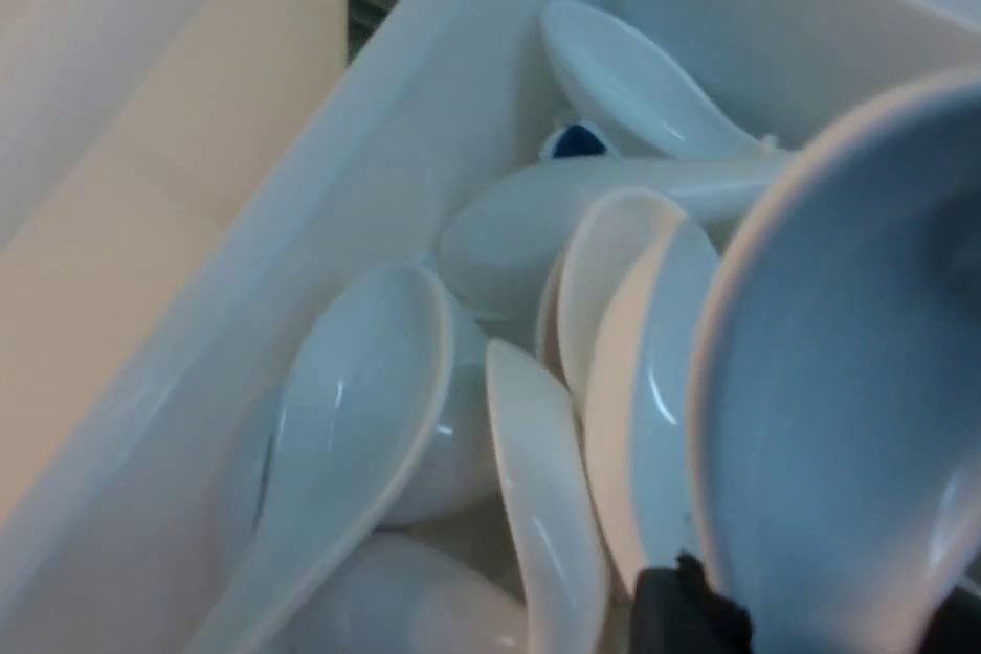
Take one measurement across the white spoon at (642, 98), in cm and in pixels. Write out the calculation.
Real size ≈ 2.7 cm
Endpoints: (616, 131), (673, 60)
Size in pixels = √((673 - 616)² + (131 - 60)²) = 91 px
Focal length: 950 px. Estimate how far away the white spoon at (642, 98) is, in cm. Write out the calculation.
Depth = focal length × real size / size in pixels = 950 × 2.7 / 91 = 28.2 cm
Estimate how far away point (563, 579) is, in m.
0.20
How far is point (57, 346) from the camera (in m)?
0.32
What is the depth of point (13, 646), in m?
0.20
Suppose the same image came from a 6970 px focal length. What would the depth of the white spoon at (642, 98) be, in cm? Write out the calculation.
Depth = focal length × real size / size in pixels = 6970 × 2.7 / 91 = 206.8 cm
